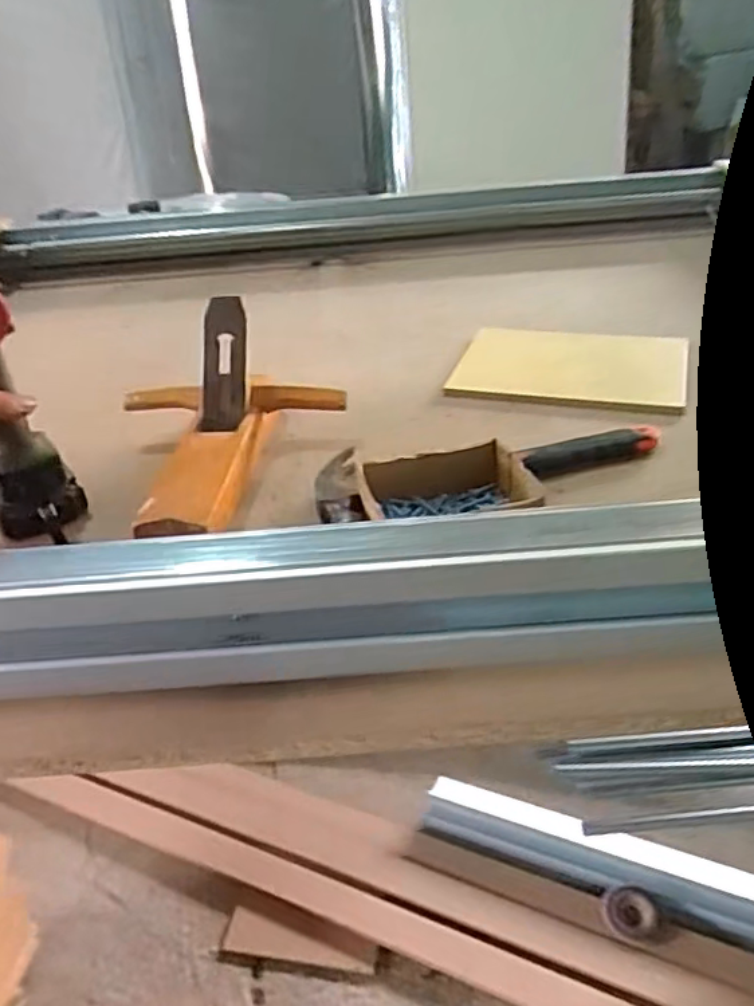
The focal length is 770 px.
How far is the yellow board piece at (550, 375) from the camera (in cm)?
88.2
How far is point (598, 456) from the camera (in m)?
0.704
